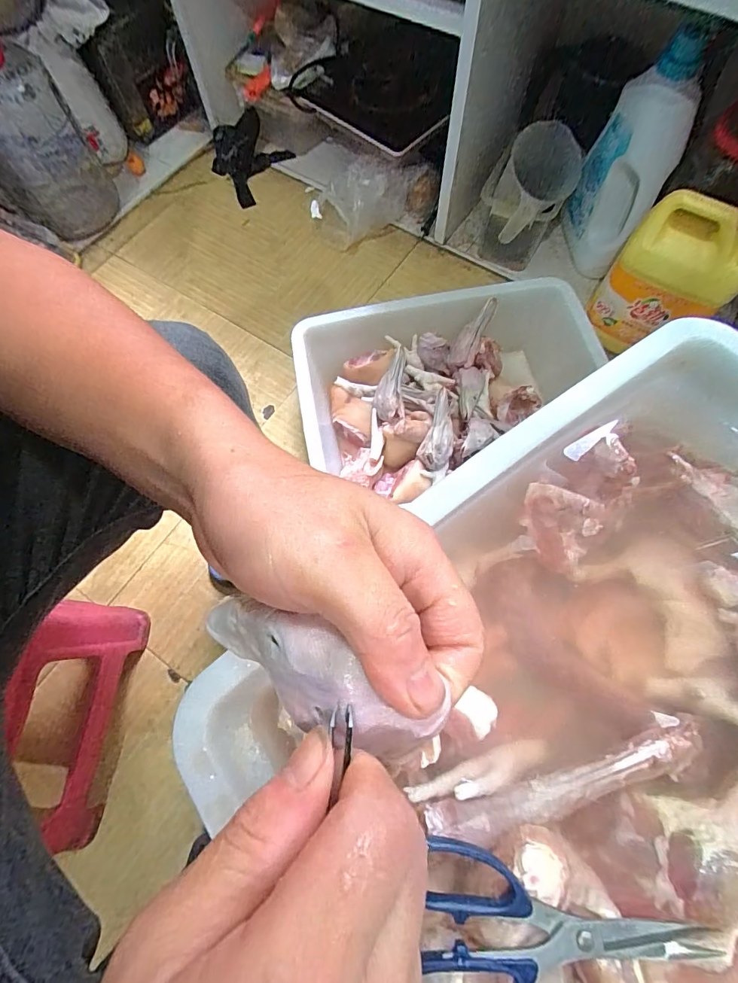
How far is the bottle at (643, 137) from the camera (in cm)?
67.8
